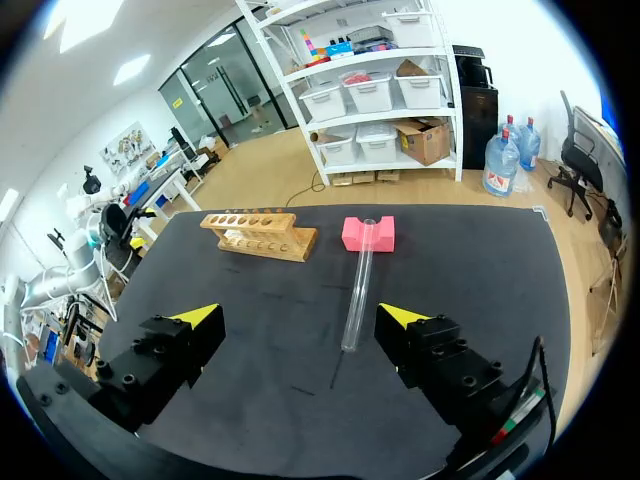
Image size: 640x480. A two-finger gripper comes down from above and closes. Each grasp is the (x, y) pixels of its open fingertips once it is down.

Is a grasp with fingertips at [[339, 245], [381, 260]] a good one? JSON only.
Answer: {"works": true}

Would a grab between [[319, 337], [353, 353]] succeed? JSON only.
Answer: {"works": false, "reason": "slips"}

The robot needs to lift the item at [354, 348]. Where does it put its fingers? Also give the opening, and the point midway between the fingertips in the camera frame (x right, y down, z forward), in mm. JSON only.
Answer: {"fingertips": [[347, 267], [385, 270]], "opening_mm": 59, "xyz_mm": [89, 55, 306]}

